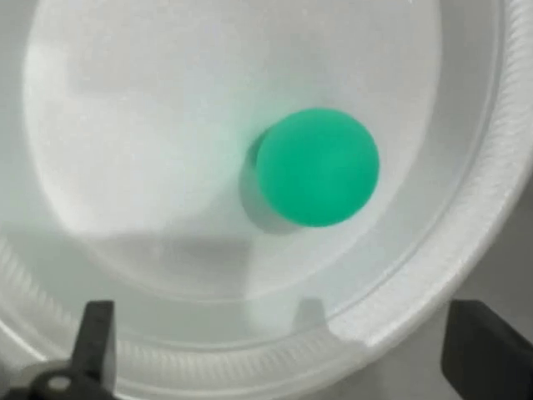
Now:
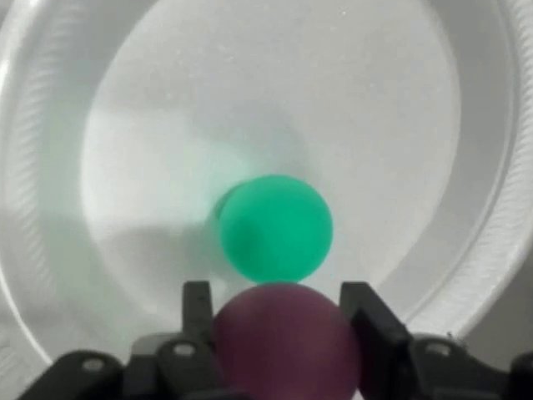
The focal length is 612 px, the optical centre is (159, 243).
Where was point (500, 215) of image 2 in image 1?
[499, 123]
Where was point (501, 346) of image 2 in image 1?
[521, 269]
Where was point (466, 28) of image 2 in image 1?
out of view
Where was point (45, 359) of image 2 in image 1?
[17, 342]
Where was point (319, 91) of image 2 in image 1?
[278, 10]
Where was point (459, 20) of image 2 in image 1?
out of view
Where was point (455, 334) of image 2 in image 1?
[467, 260]
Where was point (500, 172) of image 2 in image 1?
[493, 74]
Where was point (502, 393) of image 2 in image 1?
on the gripper
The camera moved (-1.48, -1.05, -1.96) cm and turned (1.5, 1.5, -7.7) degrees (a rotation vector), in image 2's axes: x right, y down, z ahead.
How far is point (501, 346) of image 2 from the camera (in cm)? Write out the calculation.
Match in image 1: (521, 269)
Lens distortion: small
Corrected for the turn = (521, 269) rotated by (-1.5, -1.5, 7.7) degrees = (493, 331)
Shift in y = 331 - 346 = -15 px
Pixels from centre = 331 - 243 = 88 px
Depth = (focal length * move down - pixels from centre * move ahead) / shift = (612 * (-1.05) - 88 * (-1.96)) / (-15) = (-642.6 - (-172.48)) / (-15) = -470.12 / (-15) = 31.3 cm
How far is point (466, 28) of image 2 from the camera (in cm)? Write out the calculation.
Match in image 1: out of view, so can't triangulate
Estimated depth ~ 22.4 cm
